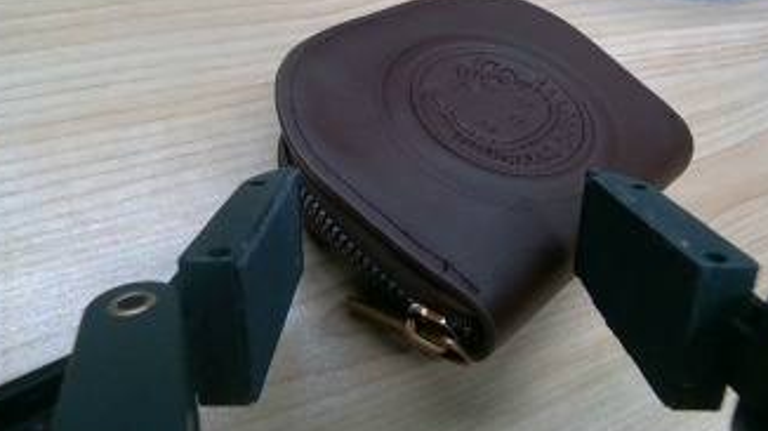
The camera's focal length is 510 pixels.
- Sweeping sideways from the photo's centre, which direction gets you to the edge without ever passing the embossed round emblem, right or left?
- left
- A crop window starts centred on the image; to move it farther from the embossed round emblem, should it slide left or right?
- left
